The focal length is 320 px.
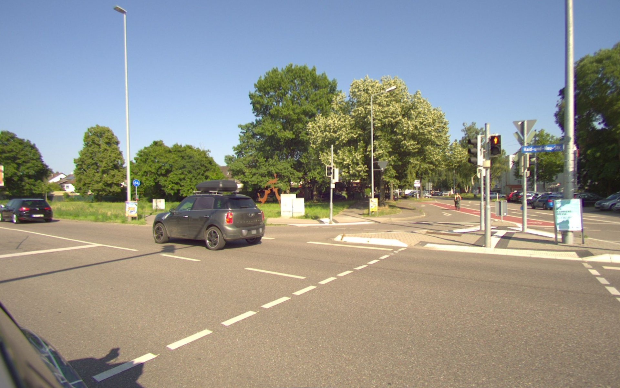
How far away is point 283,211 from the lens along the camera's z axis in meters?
9.16

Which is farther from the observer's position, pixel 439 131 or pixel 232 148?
pixel 232 148

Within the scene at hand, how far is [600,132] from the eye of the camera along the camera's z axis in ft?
154

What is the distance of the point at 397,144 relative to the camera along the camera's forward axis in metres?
28.0

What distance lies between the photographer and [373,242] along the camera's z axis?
402 inches

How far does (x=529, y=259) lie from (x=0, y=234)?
1828 centimetres

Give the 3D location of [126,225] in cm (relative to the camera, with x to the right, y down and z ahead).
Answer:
(-961, 170, 1732)

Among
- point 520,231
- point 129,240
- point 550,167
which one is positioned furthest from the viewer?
point 550,167

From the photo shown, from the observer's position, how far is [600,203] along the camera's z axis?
95.4ft

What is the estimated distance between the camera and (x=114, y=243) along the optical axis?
10414mm

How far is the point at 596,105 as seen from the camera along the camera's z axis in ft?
154

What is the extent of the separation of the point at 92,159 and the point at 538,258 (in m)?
74.1

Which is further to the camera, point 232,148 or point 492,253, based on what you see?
point 232,148

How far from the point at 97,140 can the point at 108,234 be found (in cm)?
5938

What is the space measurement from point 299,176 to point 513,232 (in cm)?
3484

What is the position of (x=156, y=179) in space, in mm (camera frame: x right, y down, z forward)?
(-24179, -2089, 52373)

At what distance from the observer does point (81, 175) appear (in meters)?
61.5

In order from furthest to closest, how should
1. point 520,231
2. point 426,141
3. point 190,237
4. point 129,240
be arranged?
point 426,141, point 520,231, point 129,240, point 190,237

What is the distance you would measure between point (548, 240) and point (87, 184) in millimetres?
70569

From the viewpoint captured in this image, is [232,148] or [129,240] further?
[232,148]

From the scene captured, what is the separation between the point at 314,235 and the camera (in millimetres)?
12516

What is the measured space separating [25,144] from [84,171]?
1958 centimetres

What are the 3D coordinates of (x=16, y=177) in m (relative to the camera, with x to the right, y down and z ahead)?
(-60.24, -3.21, 67.28)
